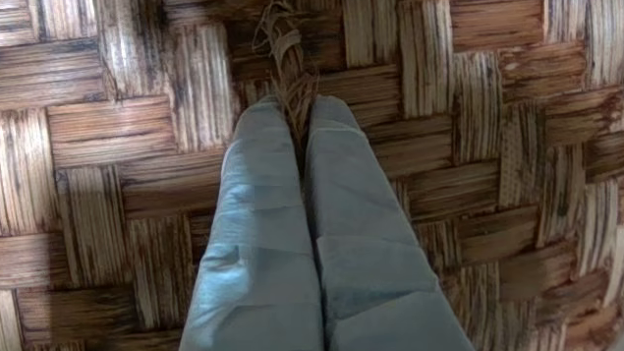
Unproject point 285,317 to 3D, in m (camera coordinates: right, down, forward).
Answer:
(-0.003, 0.016, 0.074)

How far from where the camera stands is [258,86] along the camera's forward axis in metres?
0.137

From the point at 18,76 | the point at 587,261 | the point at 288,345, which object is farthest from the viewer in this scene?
the point at 587,261

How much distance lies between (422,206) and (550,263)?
0.045 meters

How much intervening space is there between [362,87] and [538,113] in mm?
47

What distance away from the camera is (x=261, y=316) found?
0.246ft

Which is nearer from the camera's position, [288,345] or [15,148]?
[288,345]

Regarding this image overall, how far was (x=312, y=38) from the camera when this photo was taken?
5.40 inches

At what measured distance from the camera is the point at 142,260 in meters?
0.141

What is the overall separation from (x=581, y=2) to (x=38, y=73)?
127 mm

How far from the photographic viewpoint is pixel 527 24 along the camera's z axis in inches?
6.05

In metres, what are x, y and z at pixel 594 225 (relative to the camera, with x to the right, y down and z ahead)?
(0.074, 0.013, 0.179)

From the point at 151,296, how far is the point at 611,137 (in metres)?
0.123

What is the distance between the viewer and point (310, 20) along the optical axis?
0.447 ft

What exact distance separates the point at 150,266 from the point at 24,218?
0.030 metres

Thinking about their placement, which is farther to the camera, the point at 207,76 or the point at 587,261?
the point at 587,261

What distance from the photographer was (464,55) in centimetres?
15.0

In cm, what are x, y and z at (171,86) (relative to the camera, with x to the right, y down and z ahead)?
(-3.0, -1.9, 13.2)

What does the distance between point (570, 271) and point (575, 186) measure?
0.025 metres

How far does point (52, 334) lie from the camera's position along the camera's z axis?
0.142 metres

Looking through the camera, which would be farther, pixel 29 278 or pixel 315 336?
pixel 29 278

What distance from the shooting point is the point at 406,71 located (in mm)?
146

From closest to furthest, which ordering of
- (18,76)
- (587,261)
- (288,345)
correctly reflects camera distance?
(288,345) < (18,76) < (587,261)
